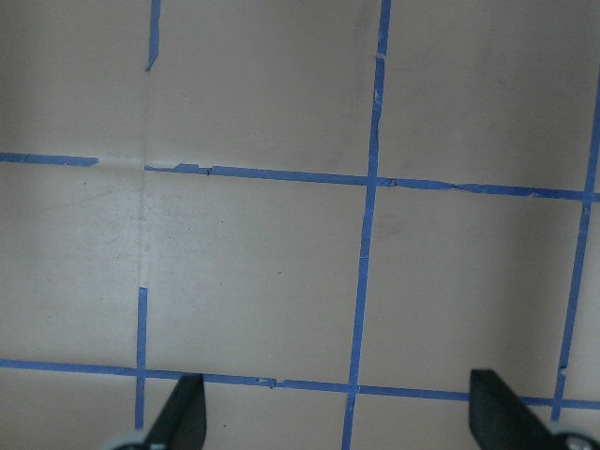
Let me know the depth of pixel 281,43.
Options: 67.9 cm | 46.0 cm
46.0 cm
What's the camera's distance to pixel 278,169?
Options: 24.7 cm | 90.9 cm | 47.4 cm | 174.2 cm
47.4 cm
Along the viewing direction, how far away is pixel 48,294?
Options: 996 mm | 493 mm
493 mm
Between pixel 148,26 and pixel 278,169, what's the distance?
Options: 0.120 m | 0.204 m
0.204 m
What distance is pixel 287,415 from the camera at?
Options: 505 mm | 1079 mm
505 mm
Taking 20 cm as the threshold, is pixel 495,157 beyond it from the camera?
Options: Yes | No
Yes
